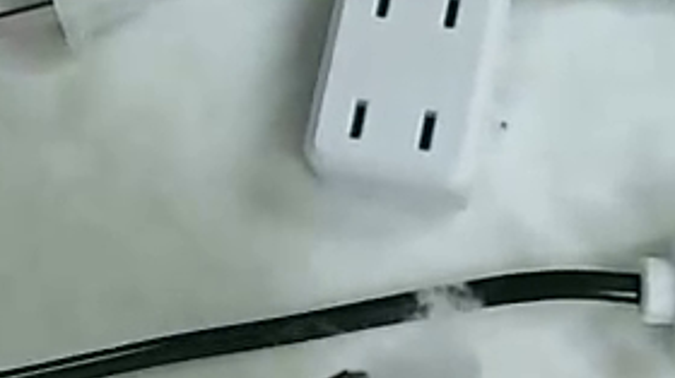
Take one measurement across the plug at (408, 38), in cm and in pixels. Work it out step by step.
Real size ≈ 2.9 cm
Edge pixels: (333, 22), (498, 58)
Size in the image = √((498 - 333)² + (58 - 22)²) = 169 px
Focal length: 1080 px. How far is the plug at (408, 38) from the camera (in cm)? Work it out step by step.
Distance = focal length · real size / size in the image = 1080 · 2.9 / 169 = 18.5 cm
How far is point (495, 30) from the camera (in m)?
0.18
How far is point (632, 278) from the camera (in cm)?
18.8
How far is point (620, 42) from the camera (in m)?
0.21
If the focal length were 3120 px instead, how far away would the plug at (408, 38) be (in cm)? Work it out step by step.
Distance = focal length · real size / size in the image = 3120 · 2.9 / 169 = 53.5 cm
